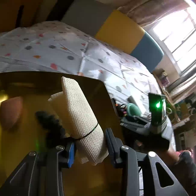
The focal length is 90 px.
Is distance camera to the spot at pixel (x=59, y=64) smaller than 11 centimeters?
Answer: No.
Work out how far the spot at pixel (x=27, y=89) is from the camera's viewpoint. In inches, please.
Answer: 6.9 inches.
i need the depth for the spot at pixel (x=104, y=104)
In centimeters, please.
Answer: 23.5 centimeters.
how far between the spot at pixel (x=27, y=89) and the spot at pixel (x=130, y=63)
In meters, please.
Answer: 0.723 meters.
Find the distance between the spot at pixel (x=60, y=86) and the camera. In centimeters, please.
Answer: 21.6 centimeters.
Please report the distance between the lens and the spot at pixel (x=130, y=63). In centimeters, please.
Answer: 68.9 centimeters.
